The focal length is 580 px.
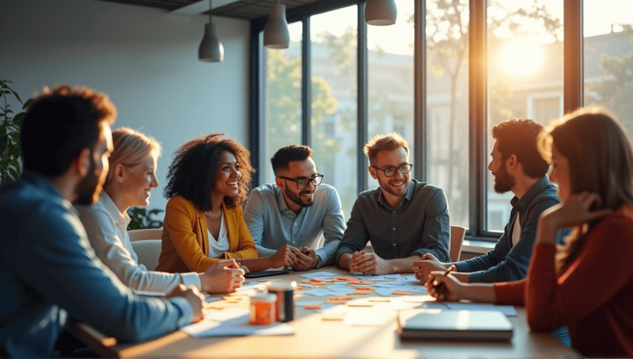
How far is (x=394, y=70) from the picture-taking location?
5.08m

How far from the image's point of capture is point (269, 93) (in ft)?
21.1

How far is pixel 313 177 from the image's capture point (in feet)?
11.3

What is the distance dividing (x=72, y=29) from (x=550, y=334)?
5138 millimetres

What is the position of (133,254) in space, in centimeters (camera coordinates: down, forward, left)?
(32, 247, 78)

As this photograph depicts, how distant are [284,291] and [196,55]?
192 inches

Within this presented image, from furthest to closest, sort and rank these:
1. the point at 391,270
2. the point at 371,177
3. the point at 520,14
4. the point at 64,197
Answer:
the point at 371,177 → the point at 520,14 → the point at 391,270 → the point at 64,197

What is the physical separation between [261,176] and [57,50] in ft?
7.82

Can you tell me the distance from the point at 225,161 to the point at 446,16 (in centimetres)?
254

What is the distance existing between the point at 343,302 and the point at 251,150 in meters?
4.57

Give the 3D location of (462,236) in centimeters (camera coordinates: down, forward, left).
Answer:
(32, 328, -83)

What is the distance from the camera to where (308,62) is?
5.86 meters

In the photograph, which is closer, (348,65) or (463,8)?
(463,8)

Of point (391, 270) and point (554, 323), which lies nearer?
point (554, 323)

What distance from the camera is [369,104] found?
17.5 ft

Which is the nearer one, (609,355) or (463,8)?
(609,355)

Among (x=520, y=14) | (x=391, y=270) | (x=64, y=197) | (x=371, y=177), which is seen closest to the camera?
(x=64, y=197)

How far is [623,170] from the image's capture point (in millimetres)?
1562

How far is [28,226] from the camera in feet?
4.33

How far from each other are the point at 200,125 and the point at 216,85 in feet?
1.56

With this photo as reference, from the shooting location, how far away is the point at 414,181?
3.40m

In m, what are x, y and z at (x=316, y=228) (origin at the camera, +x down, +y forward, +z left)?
(0.31, 3.63, 0.00)

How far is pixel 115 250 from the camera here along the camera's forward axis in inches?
80.9
